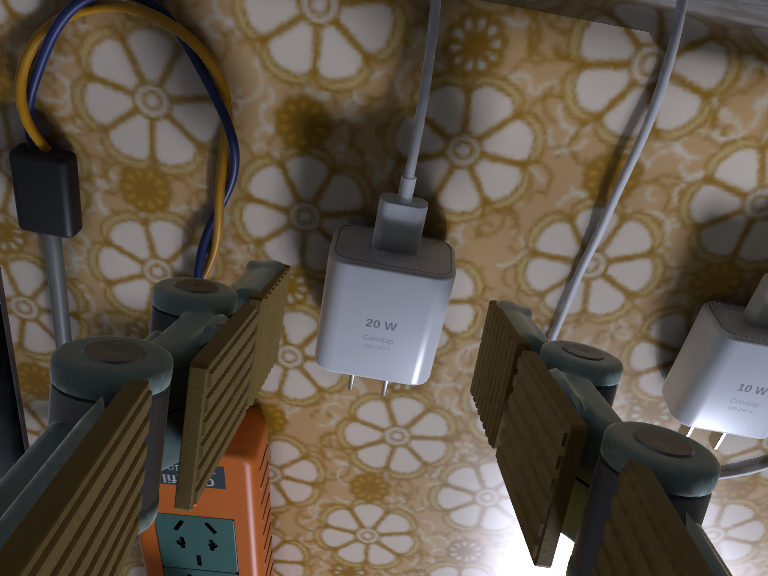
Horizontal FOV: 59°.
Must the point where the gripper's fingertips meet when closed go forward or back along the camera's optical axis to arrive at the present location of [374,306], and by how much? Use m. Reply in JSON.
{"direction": "forward", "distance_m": 0.024}

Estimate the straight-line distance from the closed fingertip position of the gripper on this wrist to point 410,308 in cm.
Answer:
2.8

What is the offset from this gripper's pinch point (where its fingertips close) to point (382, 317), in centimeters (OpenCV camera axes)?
(0.0, -1.0, 2.6)

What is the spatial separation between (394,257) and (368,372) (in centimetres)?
4.4

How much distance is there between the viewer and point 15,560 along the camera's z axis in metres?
0.071

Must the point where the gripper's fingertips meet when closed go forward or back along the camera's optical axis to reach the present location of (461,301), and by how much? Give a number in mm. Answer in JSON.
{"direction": "forward", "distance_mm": 53}

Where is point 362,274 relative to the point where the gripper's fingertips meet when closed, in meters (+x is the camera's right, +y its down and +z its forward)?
(-0.006, -0.024, 0.018)

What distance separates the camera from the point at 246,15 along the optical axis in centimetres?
20.2

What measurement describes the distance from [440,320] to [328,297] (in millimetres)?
38

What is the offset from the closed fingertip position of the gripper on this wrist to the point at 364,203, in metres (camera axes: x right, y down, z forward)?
(-0.006, -0.048, 0.034)

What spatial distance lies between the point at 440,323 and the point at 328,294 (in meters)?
0.039

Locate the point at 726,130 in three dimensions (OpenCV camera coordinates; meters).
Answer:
(0.106, -0.049, 0.211)

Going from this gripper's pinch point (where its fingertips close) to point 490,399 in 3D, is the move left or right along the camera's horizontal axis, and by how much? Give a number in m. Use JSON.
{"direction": "right", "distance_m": 0.031}

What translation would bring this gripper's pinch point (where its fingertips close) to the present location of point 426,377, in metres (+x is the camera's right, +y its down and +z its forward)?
(0.016, 0.012, 0.042)

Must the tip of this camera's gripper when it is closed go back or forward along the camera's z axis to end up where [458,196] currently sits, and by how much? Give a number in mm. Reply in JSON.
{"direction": "forward", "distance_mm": 31}

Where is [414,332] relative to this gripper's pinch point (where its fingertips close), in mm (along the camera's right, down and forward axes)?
(11, -4, 28)

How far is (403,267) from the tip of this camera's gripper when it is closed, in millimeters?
32

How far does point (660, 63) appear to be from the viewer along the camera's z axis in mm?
201

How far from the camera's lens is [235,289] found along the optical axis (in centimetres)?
18.1

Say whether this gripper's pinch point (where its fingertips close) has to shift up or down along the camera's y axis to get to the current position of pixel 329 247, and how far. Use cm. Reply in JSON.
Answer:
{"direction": "up", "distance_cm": 3.4}
